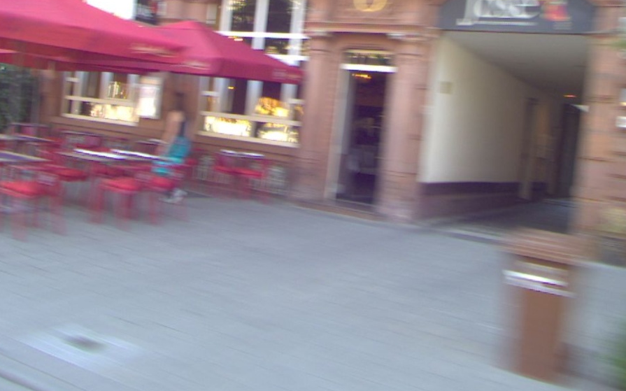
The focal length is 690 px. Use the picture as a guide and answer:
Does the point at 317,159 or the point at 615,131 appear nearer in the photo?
the point at 615,131

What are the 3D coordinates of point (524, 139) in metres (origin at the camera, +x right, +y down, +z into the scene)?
(5.71, -1.47, 18.86)

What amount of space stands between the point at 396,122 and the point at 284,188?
256 cm

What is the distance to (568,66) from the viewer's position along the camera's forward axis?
43.5 feet

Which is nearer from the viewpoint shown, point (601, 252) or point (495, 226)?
point (601, 252)

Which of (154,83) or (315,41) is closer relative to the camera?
(315,41)

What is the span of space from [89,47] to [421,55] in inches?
218

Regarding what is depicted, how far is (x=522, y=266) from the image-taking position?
4599 millimetres

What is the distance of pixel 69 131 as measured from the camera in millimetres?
13880

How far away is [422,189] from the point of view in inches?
455

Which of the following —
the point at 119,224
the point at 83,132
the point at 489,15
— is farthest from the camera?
the point at 83,132

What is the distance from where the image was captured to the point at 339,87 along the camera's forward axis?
39.2 ft

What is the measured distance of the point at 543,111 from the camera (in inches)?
768

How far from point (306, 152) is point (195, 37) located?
9.13ft

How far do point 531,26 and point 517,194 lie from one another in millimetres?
9421

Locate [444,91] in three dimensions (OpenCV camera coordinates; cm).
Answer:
(227, -173, 1197)

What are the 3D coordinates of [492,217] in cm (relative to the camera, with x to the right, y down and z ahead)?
(359, 43, 1413)

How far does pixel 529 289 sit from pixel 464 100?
355 inches

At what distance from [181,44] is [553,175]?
15.7 meters

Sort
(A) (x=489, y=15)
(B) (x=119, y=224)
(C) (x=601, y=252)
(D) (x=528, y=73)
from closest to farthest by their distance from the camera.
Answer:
(B) (x=119, y=224), (C) (x=601, y=252), (A) (x=489, y=15), (D) (x=528, y=73)

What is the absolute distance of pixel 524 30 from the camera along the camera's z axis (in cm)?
1025

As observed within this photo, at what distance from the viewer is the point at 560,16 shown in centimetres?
1002

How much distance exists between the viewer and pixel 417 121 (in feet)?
36.1
